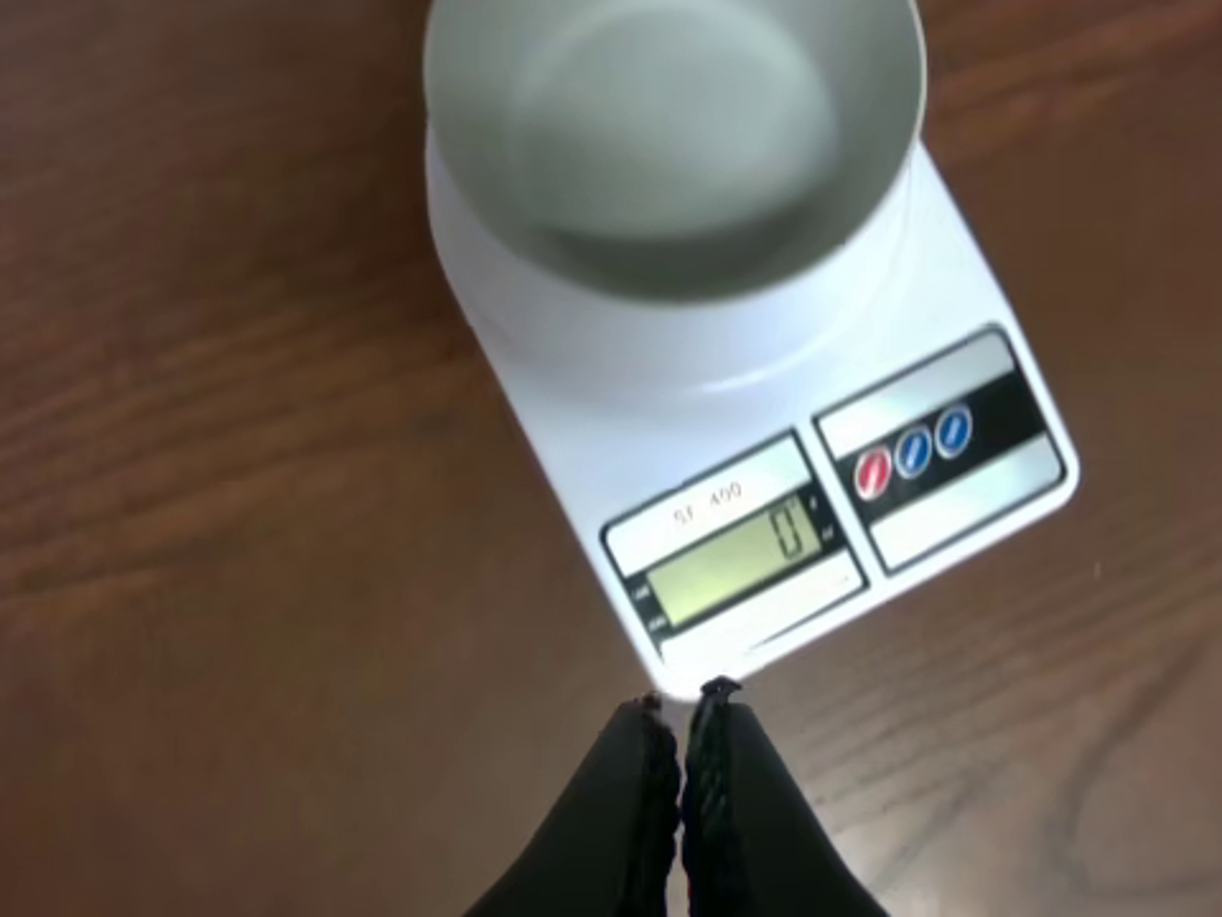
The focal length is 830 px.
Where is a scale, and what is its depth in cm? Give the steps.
Pixel: (709, 447)
Edges: (528, 436), (960, 218)
Size in the image = √((960 − 528)² + (436 − 218)²) = 484 px
Physical size ≈ 15.1 cm
Depth = focal length × physical size ÷ size in the image = 830 × 15.1 ÷ 484 = 25.9 cm
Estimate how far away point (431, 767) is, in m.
0.263
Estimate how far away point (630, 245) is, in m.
0.234
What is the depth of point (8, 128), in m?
0.272
